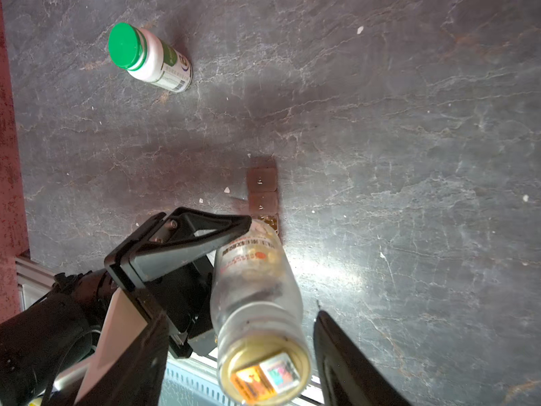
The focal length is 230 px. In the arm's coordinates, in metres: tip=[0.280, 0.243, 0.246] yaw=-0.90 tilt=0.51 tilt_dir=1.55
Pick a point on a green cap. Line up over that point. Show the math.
Green cap: pixel (125, 47)
Where the gripper would land: (237, 324)
Error right in the image: about -0.174 m
Error up in the image: about 0.174 m
Image right, in the arm's axes = (cos(yaw), sin(yaw)) = (cos(-0.90), sin(-0.90)) = (0.622, -0.783)
Image up, in the arm's axes = (-sin(yaw), cos(yaw)) = (0.783, 0.622)
Move = error right * image right + error up * image up = -0.174 * (0.622, -0.783) + 0.174 * (0.783, 0.622) = (0.028, 0.244) m
Goal = tip + move = (0.280, 0.243) + (0.028, 0.244) = (0.308, 0.487) m
Distance to move = sqrt(0.028^2 + 0.244^2) = 0.246 m
Lined up to begin with (within 0.02 m)? 0.246 >= 0.02, so no
